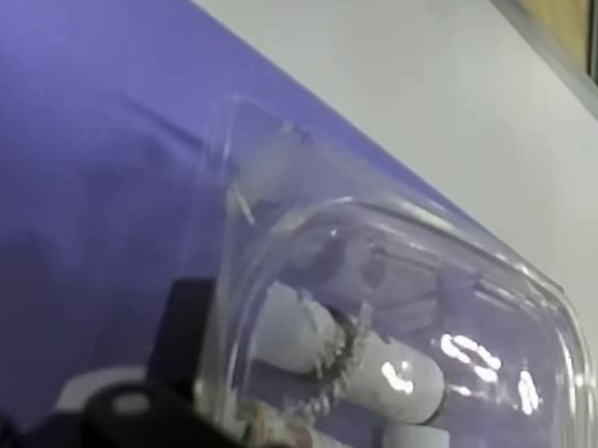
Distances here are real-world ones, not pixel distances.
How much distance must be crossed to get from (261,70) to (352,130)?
47 mm

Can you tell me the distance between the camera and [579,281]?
0.47m

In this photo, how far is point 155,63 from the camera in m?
0.26

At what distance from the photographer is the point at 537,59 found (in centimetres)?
45.6

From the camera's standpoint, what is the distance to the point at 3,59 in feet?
0.71

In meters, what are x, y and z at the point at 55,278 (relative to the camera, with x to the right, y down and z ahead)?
(-0.058, 0.013, 0.222)

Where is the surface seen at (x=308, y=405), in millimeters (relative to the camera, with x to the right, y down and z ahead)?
(3, 52, 269)

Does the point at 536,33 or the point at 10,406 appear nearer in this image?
the point at 10,406

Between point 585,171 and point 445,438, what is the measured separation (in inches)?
8.87

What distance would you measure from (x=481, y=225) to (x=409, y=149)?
0.186 feet

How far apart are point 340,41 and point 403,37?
43 mm

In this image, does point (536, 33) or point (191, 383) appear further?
point (536, 33)

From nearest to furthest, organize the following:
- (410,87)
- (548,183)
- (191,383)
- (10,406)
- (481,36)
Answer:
(191,383), (10,406), (410,87), (481,36), (548,183)

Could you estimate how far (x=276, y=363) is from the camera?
25.7cm

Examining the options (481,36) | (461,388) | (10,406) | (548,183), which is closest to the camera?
(10,406)

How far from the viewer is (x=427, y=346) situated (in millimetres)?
305

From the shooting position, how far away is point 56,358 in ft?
0.72

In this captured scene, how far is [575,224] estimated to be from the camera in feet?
1.54

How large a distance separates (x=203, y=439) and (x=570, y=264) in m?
0.38

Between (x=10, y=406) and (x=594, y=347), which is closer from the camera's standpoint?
(x=10, y=406)

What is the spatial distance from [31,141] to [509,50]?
0.27 meters

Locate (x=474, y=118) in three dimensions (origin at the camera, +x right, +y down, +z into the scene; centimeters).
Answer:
(7.4, -4.5, 39.7)

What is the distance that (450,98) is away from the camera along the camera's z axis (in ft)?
1.25
